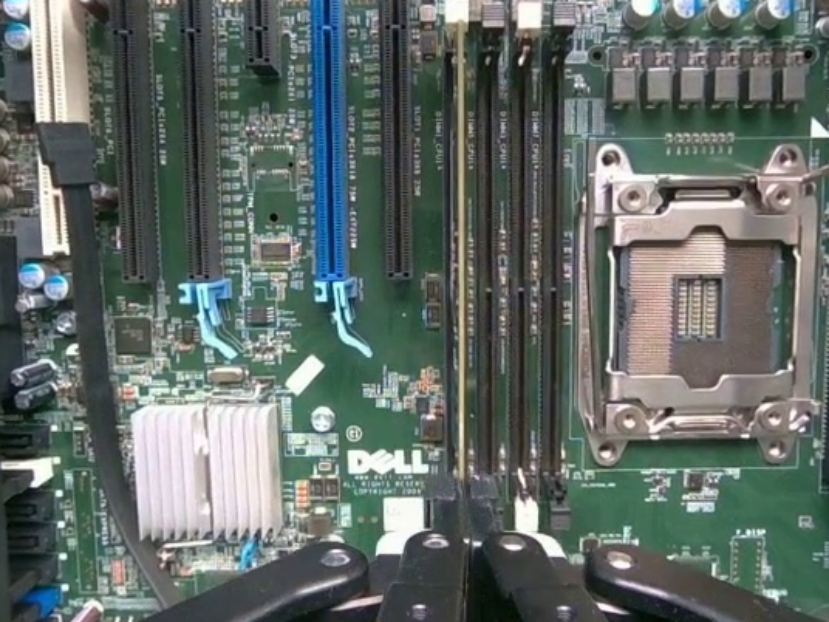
The finned silver heatsink located at 208,468 has a width of 4.5 cm.
The 3D distance between the finned silver heatsink located at 208,468 and the motherboard located at 455,198 comes to 11.6 cm.
